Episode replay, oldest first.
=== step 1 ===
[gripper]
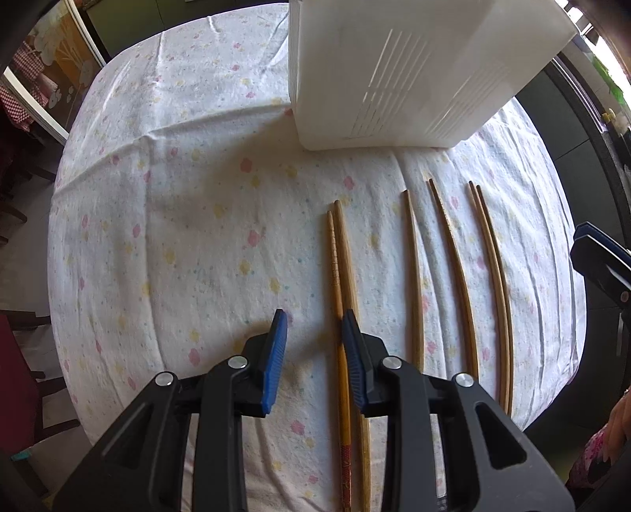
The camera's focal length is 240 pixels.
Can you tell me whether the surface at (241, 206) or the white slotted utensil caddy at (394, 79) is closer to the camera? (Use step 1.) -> I'd say the white slotted utensil caddy at (394, 79).
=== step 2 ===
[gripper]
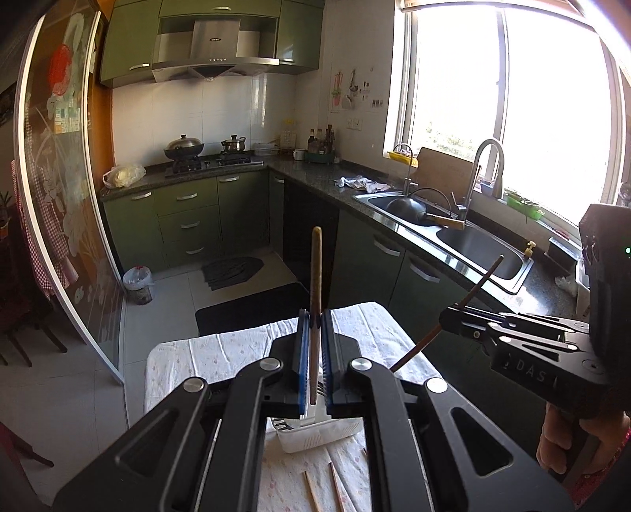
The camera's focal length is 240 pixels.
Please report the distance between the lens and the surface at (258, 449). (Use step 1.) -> Approximately 11 centimetres.
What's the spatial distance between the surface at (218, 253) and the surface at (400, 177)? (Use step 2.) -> It comes to 148 centimetres.
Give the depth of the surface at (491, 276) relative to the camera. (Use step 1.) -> About 15 centimetres.
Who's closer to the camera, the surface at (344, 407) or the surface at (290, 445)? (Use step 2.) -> The closer one is the surface at (344, 407).
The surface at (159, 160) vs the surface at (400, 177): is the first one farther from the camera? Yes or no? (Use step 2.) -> yes
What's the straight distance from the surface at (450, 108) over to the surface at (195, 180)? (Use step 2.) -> Roughly 170 centimetres in a straight line.
